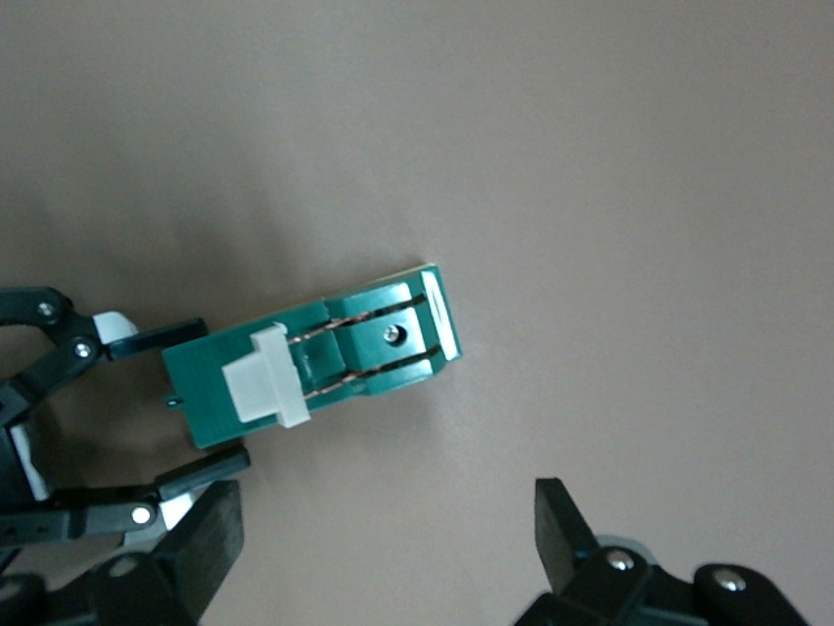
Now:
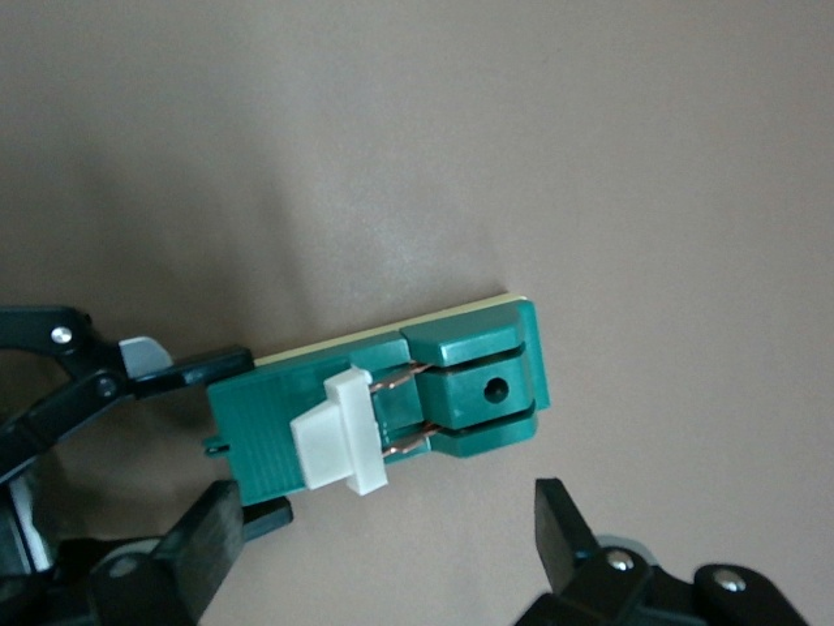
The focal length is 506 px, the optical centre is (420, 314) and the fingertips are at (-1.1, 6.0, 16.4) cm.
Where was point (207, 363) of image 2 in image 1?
[166, 331]
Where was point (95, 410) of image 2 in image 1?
[74, 368]
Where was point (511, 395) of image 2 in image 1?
[409, 340]
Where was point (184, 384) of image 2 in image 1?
[146, 348]
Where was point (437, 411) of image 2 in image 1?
[351, 359]
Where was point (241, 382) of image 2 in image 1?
[189, 344]
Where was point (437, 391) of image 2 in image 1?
[348, 341]
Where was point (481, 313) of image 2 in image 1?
[390, 278]
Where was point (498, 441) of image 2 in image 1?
[402, 379]
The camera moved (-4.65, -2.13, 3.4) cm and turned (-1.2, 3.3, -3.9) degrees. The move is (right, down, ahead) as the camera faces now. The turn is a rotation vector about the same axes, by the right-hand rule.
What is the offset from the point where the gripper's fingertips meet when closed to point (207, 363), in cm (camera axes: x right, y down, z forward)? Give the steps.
Same point in image 1: (166, 331)
Lens distortion: small
Without the rotation = (166, 331) rotated by (1.2, -3.3, 3.9) degrees = (128, 302)
Parallax in x = 128 - 207 = -79 px
Pixels from centre = 128 - 420 = -292 px
Depth = (focal length * move right - pixels from centre * move ahead) / parallax = (506 * (-4.65) - (-292) * 3.4) / (-79) = (-2352.9 - (-992.8)) / (-79) = -1360.1 / (-79) = 17.2 cm
Right of the camera = (x - centre x) * depth / focal length = (207 - 420) * 17.2 / 506 = -7.2 cm
Down from the camera = (y - centre y) * depth / focal length = (363 - 314) * 17.2 / 506 = 1.7 cm
Offset = (right, down, depth) - fingertips = (-7.2, 1.7, 17.2) - (-1.1, 6.0, 16.4) = (-6.1, -4.3, 0.8) cm
Would the fingertips close on that exact spot? no
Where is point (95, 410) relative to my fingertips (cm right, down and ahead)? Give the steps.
Same point in image 1: (74, 368)
Lens distortion: small
Without the rotation = (74, 368) rotated by (1.2, -3.3, 3.9) degrees = (27, 334)
Parallax in y = 334 - 410 = -76 px
Pixels from centre = 334 - 314 = 20 px
Depth = (focal length * move down - pixels from centre * move ahead) / parallax = (506 * (-2.13) - 20 * 3.4) / (-76) = (-1077.78 - 68) / (-76) = -1145.78 / (-76) = 15.1 cm
Right of the camera = (x - centre x) * depth / focal length = (95 - 420) * 15.1 / 506 = -9.7 cm
Down from the camera = (y - centre y) * depth / focal length = (410 - 314) * 15.1 / 506 = 2.9 cm
Offset = (right, down, depth) - fingertips = (-9.7, 2.9, 15.1) - (-1.1, 6.0, 16.4) = (-8.6, -3.1, -1.3) cm
Would the fingertips close on that exact spot? no
